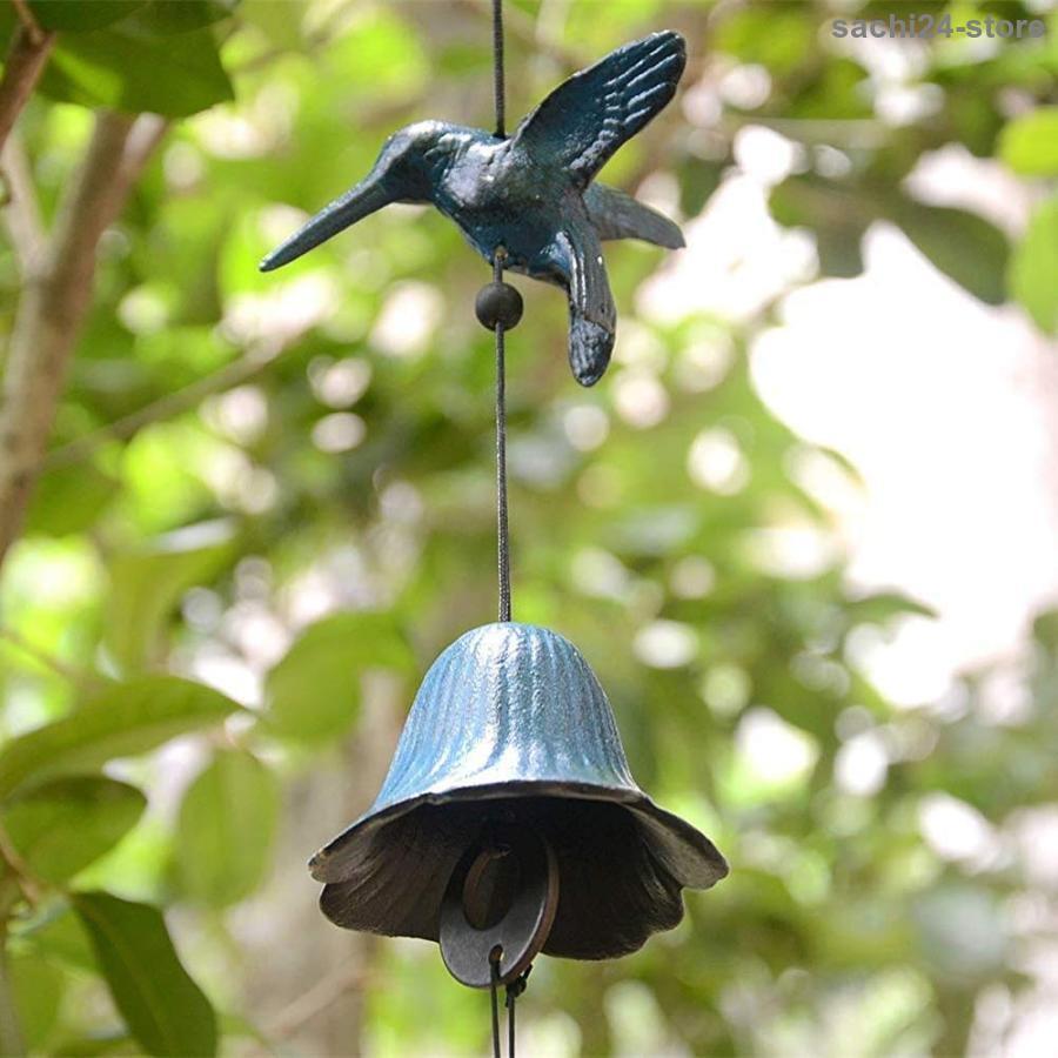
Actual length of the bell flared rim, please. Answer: 0.065 m
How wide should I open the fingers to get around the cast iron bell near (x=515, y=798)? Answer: 0.062 m
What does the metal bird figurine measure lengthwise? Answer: 0.079 m
